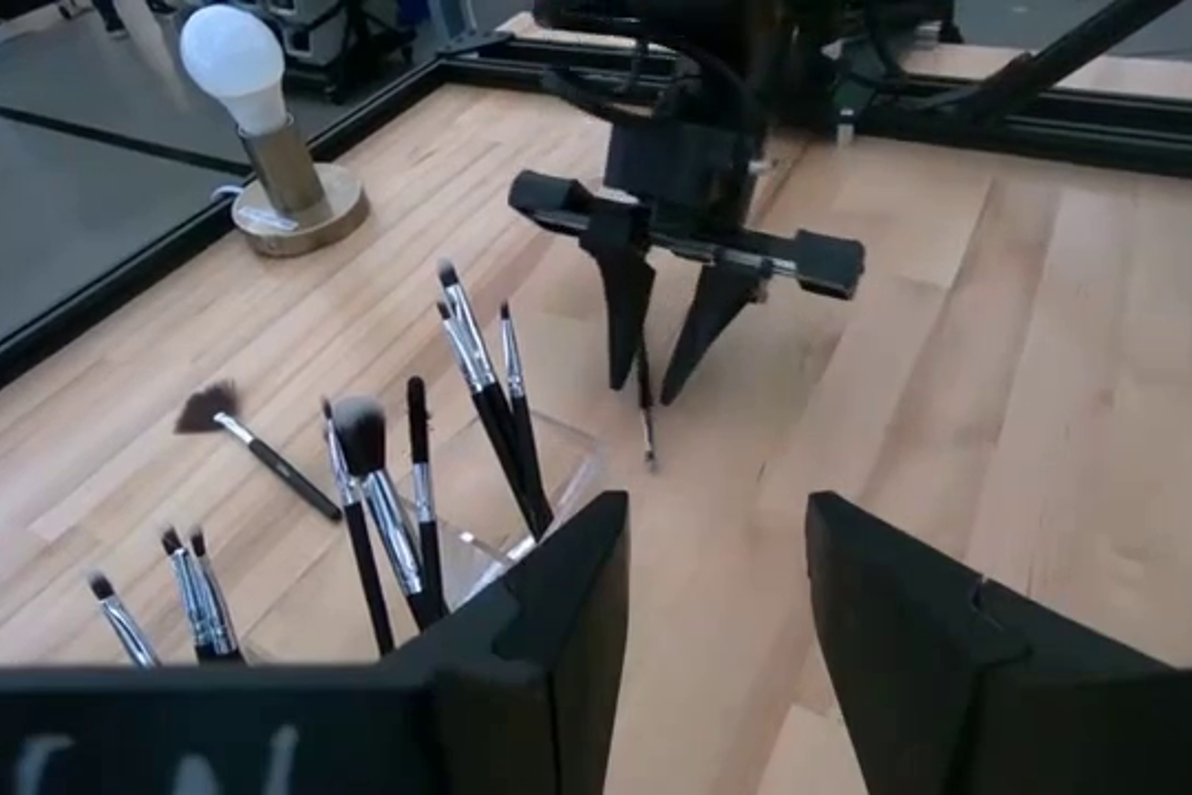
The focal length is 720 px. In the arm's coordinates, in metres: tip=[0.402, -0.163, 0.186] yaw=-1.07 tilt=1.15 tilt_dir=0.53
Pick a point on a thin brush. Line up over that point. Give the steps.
Thin brush: at (647, 420)
Spot straight below the gripper: below the image
Gap right in the image ~ -0.024 m
Gap up in the image ~ 0.199 m
Image right, in the arm's axes = (cos(yaw), sin(yaw)) = (cos(-1.07), sin(-1.07)) = (0.480, -0.877)
Image up, in the arm's axes = (-sin(yaw), cos(yaw)) = (0.877, 0.480)
Move = gap right * image right + gap up * image up = -0.024 * (0.480, -0.877) + 0.199 * (0.877, 0.480) = (0.163, 0.117) m
Target = tip + move = (0.402, -0.163) + (0.163, 0.117) = (0.565, -0.046) m
Length of the move = sqrt(0.163**2 + 0.117**2) = 0.201 m
Lined up before moving (within 0.02 m)? 0.201 >= 0.02, so no
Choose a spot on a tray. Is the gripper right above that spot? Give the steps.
Tray: at (577, 482)
Spot straight below the gripper: below the image
Gap right in the image ~ -0.060 m
Gap up in the image ~ 0.164 m
Image right, in the arm's axes = (cos(yaw), sin(yaw)) = (cos(-1.07), sin(-1.07)) = (0.480, -0.877)
Image up, in the arm's axes = (-sin(yaw), cos(yaw)) = (0.877, 0.480)
Move = gap right * image right + gap up * image up = -0.060 * (0.480, -0.877) + 0.164 * (0.877, 0.480) = (0.115, 0.131) m
Target = tip + move = (0.402, -0.163) + (0.115, 0.131) = (0.517, -0.032) m
Length of the move = sqrt(0.115**2 + 0.131**2) = 0.174 m
Lined up (within 0.02 m)? 0.174 >= 0.02, so no
